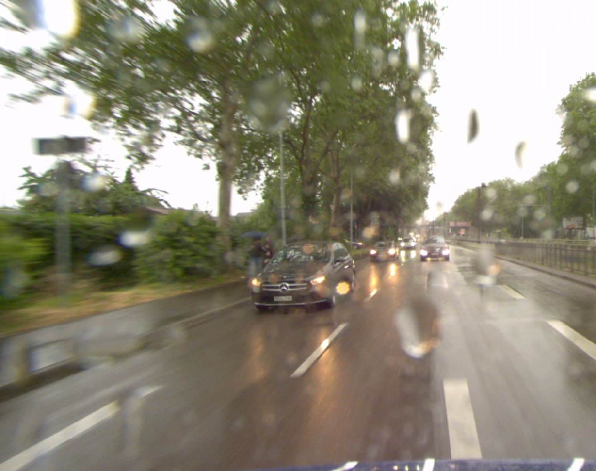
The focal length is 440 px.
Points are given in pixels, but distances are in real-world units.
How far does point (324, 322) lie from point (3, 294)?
203 inches

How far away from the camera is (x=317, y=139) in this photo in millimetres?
38593

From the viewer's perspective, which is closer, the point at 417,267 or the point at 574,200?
the point at 417,267

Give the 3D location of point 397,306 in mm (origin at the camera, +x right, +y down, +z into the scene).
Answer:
(2423, 1722, 10344)

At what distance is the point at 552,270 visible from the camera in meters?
14.8

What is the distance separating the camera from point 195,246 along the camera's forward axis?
49.6 feet

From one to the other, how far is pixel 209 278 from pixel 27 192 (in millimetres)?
26615

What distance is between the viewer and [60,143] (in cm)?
1020

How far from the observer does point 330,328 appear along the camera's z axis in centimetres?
852

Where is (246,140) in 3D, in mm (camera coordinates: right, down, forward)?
(-2861, -6221, 31490)

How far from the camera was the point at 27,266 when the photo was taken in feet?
29.0

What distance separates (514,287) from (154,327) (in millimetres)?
9144

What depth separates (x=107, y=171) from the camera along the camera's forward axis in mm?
38824

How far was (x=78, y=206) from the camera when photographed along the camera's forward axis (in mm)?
37351

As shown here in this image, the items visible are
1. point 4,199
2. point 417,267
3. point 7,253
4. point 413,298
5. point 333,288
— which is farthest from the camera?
point 4,199

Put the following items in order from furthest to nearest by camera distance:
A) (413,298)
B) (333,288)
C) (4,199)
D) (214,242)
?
(4,199)
(214,242)
(413,298)
(333,288)

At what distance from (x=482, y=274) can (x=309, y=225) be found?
1351cm

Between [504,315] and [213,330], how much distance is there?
18.9 ft

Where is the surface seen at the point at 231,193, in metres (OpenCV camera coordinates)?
(-2.14, -1.53, 17.76)

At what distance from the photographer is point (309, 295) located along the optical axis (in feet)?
31.8

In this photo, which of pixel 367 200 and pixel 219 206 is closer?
pixel 219 206

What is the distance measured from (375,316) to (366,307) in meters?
1.24

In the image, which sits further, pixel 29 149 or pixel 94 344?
pixel 29 149
